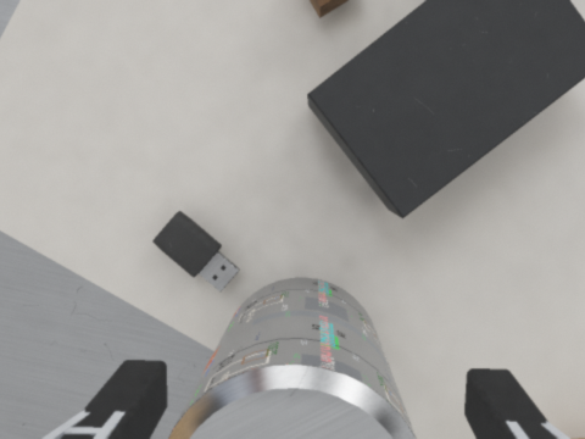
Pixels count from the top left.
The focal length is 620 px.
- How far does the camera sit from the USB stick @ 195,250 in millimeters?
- about 254mm
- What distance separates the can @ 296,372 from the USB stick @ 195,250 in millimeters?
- about 119mm
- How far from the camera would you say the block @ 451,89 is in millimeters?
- about 211mm
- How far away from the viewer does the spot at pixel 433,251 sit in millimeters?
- about 260mm
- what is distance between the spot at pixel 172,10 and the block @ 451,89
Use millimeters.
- about 120mm
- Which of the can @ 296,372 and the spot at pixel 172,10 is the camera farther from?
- the spot at pixel 172,10
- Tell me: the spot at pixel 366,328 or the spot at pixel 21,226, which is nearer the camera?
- the spot at pixel 366,328
